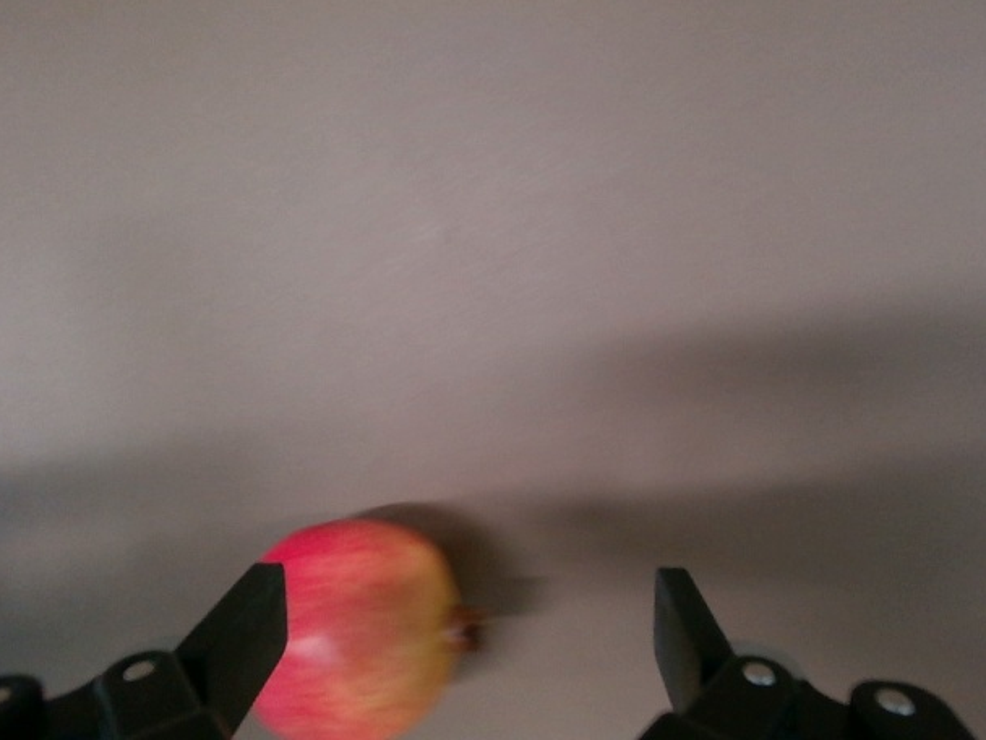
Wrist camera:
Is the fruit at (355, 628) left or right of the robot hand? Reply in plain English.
From the hand's current position, the fruit at (355, 628) is to the left.
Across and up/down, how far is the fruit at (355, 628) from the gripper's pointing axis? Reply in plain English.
Aligning the claw with the fruit at (355, 628) in gripper coordinates takes 4 cm to the left and 3 cm down.
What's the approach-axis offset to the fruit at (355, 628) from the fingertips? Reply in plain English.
Counting only the direction the gripper points, the fruit at (355, 628) is ahead of the jaw tips by 3 cm.
